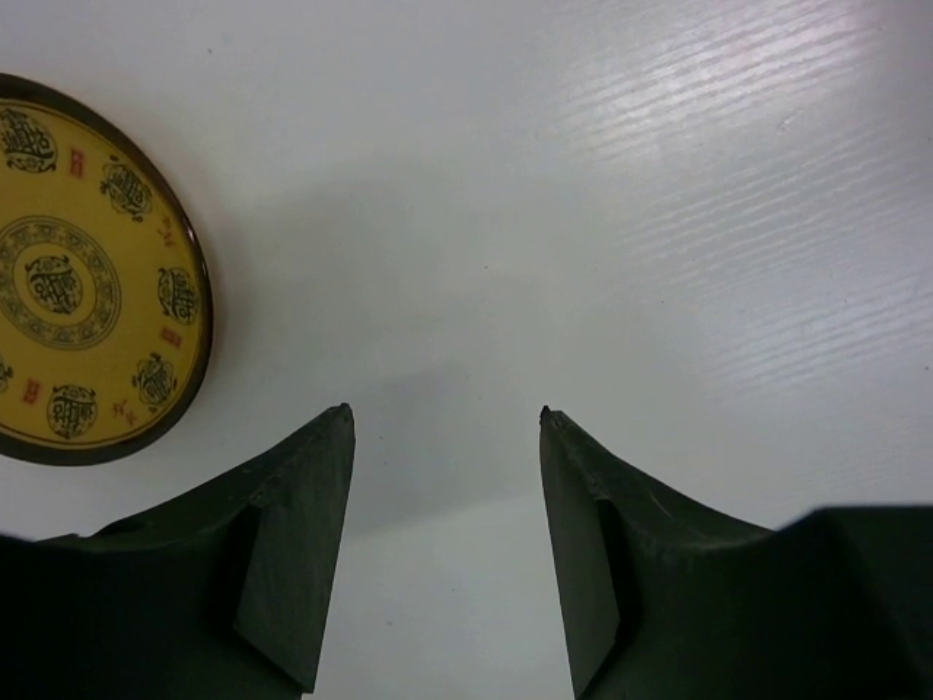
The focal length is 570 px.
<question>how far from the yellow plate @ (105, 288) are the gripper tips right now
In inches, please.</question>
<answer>Approx. 6.6 inches</answer>
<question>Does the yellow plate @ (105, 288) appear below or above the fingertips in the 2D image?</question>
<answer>Above</answer>
